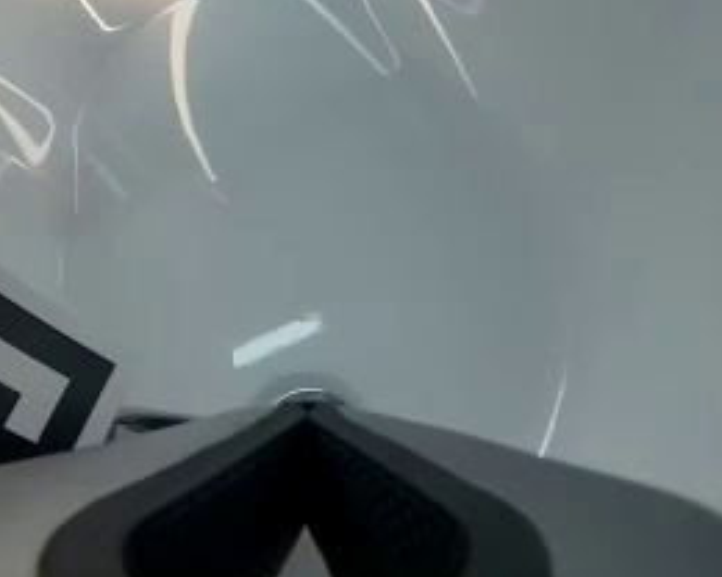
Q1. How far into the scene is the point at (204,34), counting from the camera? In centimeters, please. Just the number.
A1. 41.6

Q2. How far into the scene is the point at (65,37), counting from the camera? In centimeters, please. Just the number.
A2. 45.2

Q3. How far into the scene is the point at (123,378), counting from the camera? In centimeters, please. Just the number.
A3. 9.4

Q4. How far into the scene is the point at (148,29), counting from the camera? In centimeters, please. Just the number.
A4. 48.4

